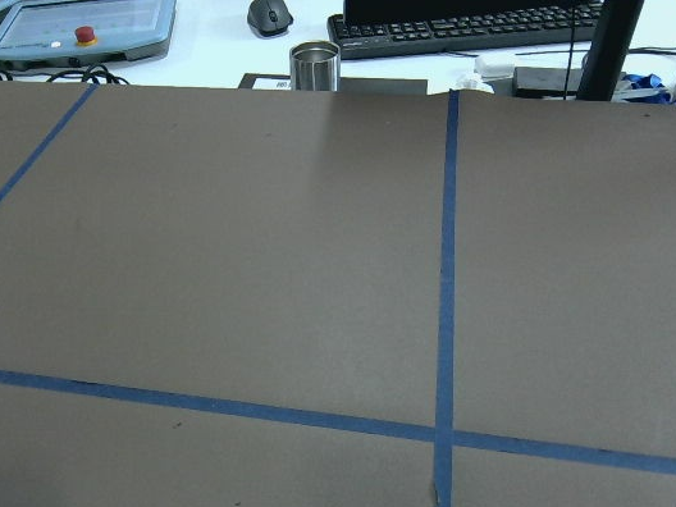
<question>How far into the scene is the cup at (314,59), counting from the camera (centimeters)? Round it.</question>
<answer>65</answer>
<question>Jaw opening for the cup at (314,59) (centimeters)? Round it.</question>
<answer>5</answer>
